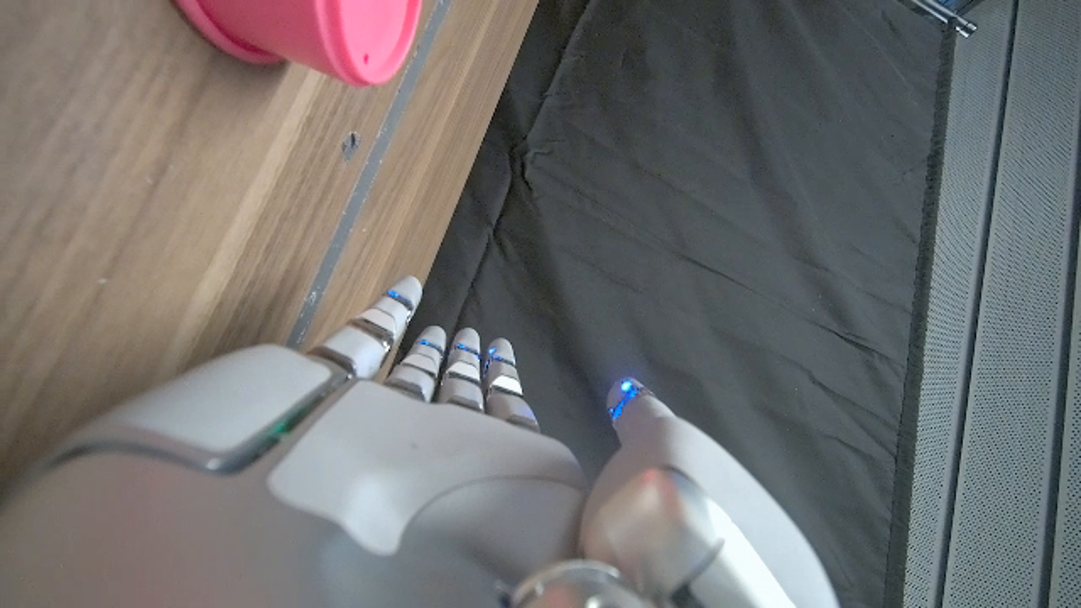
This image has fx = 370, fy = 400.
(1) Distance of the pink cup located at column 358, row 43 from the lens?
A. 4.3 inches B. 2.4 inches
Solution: A
